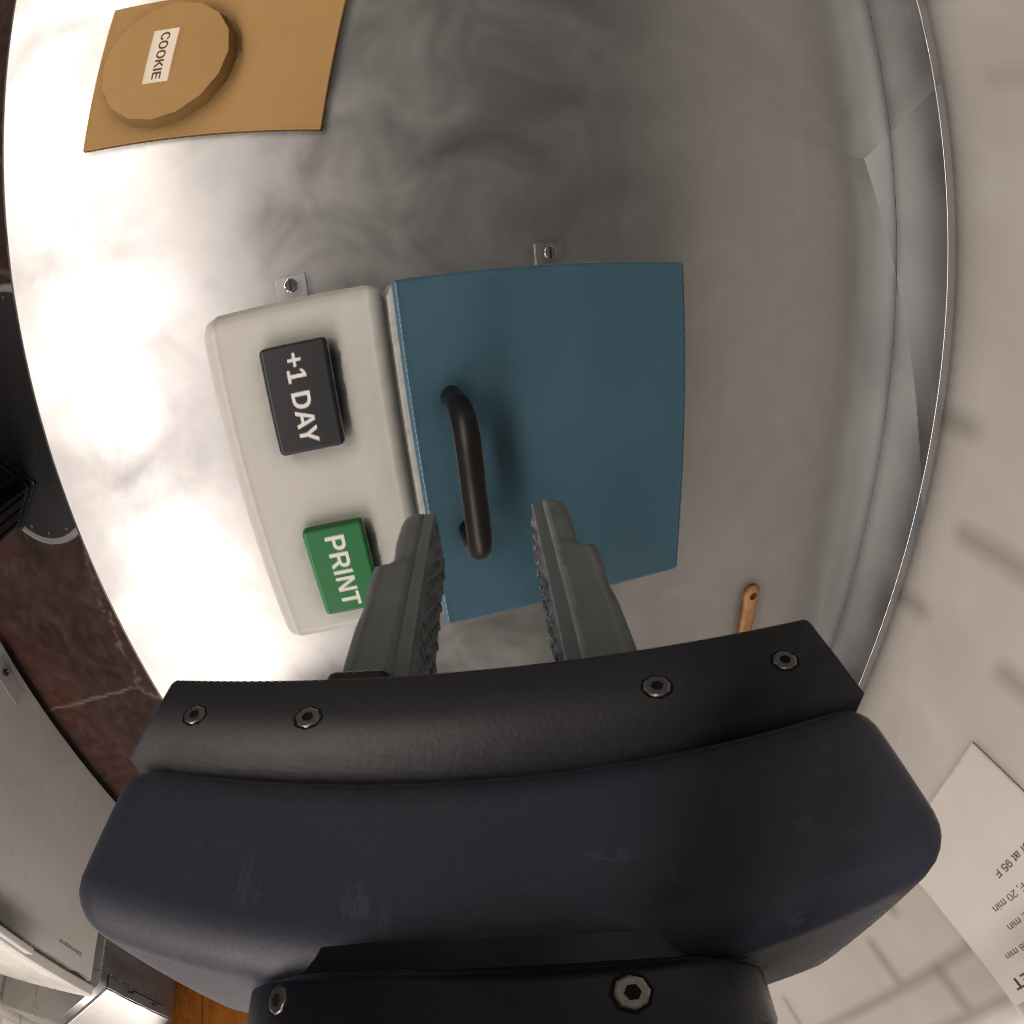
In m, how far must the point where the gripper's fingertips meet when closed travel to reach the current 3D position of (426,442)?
0.065

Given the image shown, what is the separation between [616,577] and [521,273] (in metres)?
0.157

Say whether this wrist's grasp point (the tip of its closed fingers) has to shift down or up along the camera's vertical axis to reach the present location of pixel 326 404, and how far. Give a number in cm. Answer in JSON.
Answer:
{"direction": "up", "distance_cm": 5.0}

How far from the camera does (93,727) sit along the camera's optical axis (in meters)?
1.281

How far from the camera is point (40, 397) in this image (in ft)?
0.744

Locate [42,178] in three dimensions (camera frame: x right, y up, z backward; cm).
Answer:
(-28.0, 19.9, -17.3)

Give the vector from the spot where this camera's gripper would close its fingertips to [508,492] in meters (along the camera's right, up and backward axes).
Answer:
(0.006, 0.016, -0.066)

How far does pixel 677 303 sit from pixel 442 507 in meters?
0.139

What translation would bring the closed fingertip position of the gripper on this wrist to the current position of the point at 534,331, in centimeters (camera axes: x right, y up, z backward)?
(1.7, 8.1, -4.0)

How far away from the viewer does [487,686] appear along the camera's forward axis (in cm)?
7.2

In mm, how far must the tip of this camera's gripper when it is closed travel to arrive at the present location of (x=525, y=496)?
72

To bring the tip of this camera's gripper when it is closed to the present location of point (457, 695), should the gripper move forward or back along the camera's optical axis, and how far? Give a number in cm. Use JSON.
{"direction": "back", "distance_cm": 9.2}

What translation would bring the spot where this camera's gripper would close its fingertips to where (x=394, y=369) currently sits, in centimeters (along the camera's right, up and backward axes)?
(-4.1, 6.7, -4.7)

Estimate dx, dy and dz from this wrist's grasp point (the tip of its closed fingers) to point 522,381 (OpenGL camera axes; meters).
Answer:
(0.012, 0.061, -0.047)

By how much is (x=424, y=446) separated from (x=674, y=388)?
0.385ft

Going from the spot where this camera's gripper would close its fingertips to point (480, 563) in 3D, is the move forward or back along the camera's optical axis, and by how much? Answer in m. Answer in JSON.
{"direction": "forward", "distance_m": 0.077}

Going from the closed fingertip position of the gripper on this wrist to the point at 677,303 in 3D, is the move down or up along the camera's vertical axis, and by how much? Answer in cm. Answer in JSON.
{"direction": "up", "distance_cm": 10.1}

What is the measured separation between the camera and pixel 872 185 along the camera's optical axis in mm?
312

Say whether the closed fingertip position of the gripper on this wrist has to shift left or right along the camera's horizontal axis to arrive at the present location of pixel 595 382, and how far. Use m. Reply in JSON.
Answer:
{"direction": "right", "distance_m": 0.044}

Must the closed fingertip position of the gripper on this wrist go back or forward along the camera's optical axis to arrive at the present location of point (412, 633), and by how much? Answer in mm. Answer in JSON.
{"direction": "back", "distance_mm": 58}
